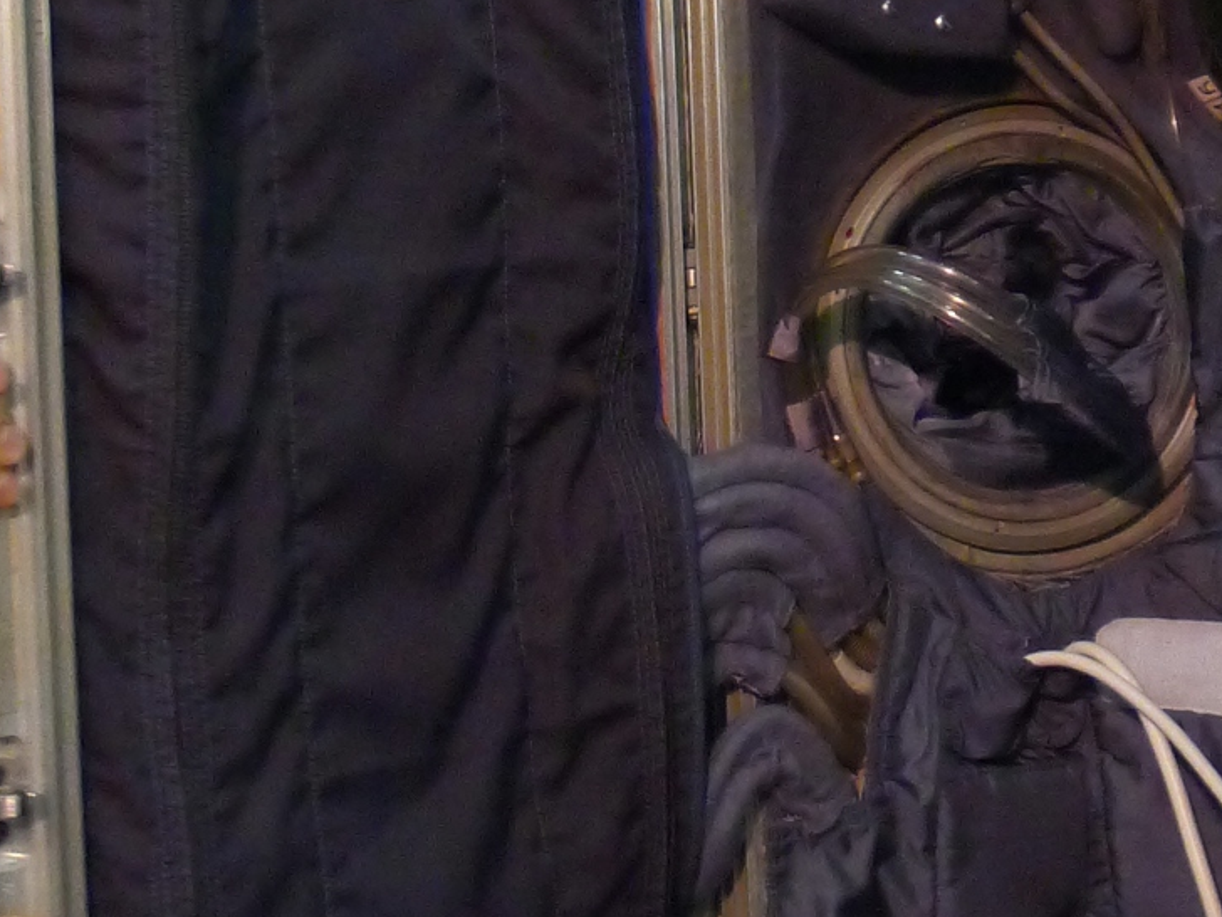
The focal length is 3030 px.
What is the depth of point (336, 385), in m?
1.15
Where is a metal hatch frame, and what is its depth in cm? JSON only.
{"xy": [15, 580], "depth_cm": 101.2}
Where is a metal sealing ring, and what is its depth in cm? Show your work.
Position in the image: (1014, 341)
Endpoints: (925, 130), (1075, 573)
Apparent size = sqrt((1075 - 925)^2 + (573 - 130)^2) = 468 px
Real size: about 21.7 cm
Depth = focal length * real size / apparent size = 3030 * 21.7 / 468 = 140.5 cm
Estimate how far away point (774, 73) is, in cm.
134.6
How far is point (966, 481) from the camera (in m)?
1.41
